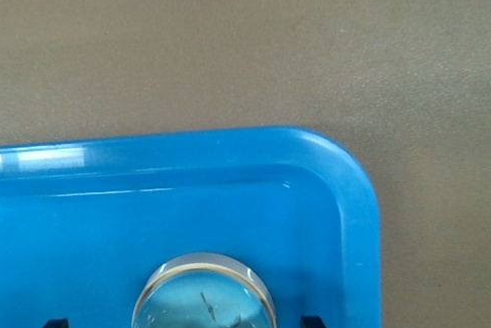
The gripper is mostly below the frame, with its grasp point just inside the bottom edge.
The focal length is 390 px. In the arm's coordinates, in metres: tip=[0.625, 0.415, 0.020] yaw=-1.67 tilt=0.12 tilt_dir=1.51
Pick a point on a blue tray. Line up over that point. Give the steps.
Blue tray: at (9, 238)
Where the gripper would land: (184, 324)
Offset right in the image ≈ -0.087 m
Offset up in the image ≈ 0.030 m
Image right, in the arm's axes = (cos(yaw), sin(yaw)) = (cos(-1.67), sin(-1.67)) = (-0.099, -0.995)
Image up, in the arm's axes = (-sin(yaw), cos(yaw)) = (0.995, -0.099)
Move = offset right × image right + offset up × image up = -0.087 × (-0.099, -0.995) + 0.030 × (0.995, -0.099) = (0.038, 0.084) m
Goal = tip + move = (0.625, 0.415) + (0.038, 0.084) = (0.663, 0.499) m
Length of the move = √(0.038² + 0.084²) = 0.092 m
Lined up before moving (within 0.02 m)? 0.092 ≥ 0.02, so no
